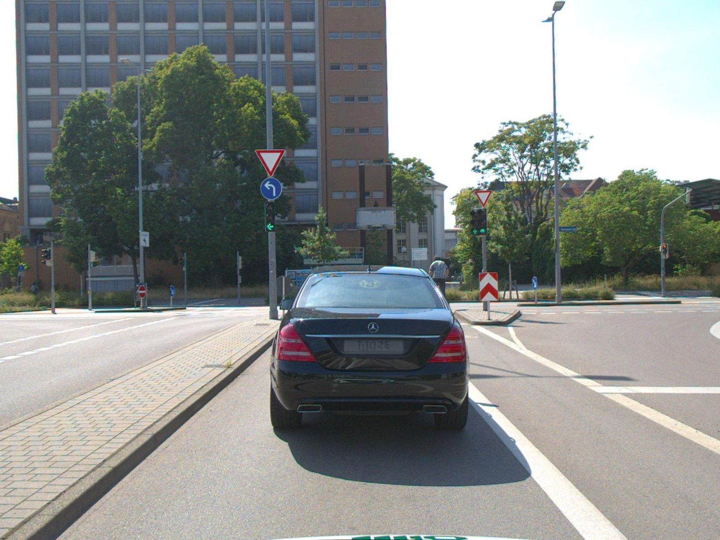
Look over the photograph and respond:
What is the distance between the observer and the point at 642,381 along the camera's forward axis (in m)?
9.98

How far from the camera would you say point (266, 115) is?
62548 millimetres

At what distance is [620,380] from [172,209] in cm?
5088

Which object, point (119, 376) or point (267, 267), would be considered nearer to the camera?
point (119, 376)

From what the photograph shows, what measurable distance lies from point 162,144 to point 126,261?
69.3 ft

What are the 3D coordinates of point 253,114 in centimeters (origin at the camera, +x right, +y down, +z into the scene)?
(-866, -1198, 5891)

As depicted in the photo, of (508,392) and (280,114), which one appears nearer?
(508,392)

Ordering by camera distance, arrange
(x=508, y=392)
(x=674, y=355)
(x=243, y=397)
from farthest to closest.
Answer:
(x=674, y=355), (x=508, y=392), (x=243, y=397)

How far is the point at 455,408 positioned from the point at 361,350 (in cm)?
88

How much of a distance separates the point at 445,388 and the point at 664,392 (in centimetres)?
446

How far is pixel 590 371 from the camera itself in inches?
427

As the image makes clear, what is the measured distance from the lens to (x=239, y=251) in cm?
5983

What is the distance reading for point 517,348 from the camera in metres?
14.1

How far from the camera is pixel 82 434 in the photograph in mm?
6172

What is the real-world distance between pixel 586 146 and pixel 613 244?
31.6 metres

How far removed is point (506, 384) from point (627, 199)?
145 ft

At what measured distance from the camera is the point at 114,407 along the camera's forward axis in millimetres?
7331

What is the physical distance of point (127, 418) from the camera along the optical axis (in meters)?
6.86

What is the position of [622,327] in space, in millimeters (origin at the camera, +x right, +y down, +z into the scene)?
(6687, 1407, 18455)

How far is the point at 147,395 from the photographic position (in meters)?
8.09

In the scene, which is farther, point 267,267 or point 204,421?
point 267,267

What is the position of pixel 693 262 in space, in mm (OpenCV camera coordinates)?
(28271, -596, 61256)

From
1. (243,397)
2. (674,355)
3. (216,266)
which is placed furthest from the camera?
(216,266)
